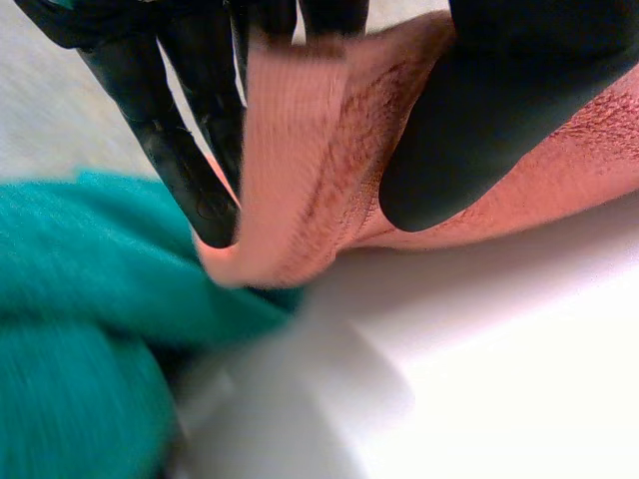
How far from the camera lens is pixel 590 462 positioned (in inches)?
5.02

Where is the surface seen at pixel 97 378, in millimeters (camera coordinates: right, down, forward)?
(-71, 43, 124)

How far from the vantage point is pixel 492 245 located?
0.717ft

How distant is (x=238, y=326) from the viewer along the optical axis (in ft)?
0.634

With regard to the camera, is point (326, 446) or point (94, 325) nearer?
point (94, 325)

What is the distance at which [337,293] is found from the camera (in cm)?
23.7

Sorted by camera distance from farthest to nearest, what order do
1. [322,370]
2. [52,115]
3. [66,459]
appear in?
[52,115], [322,370], [66,459]

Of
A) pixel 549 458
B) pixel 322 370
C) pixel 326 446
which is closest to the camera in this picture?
pixel 549 458

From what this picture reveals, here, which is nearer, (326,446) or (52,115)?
(326,446)

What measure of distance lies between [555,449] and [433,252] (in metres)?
0.120

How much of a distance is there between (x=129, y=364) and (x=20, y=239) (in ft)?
0.185

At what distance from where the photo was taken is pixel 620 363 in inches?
5.83

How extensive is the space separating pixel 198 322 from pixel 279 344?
58 millimetres

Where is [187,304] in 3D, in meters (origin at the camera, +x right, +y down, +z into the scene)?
(-0.059, 0.028, 0.173)

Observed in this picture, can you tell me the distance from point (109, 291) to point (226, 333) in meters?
0.059

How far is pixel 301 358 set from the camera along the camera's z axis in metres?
0.205

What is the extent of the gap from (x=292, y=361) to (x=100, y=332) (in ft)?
0.322

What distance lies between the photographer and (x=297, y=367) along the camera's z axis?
201mm

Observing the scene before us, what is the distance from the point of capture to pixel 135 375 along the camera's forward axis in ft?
0.455

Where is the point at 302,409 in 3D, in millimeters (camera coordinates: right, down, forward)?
(-8, 77, 179)

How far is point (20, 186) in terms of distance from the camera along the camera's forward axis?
0.197m

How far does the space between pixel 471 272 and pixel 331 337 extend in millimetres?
83
